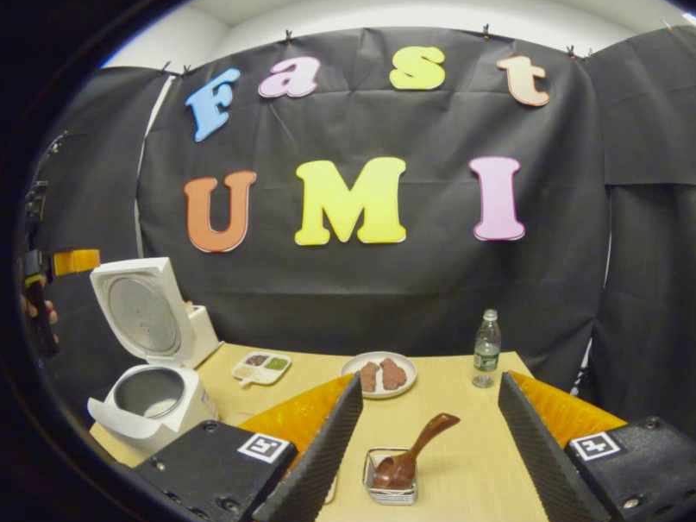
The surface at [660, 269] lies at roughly 40.4 cm from the camera.
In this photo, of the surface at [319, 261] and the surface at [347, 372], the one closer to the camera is the surface at [347, 372].
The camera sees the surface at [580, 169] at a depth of 66.4 cm.
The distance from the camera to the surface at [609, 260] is 64.5 cm.
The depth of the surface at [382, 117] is 82.4 cm.
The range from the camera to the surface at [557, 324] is 75.0 cm.
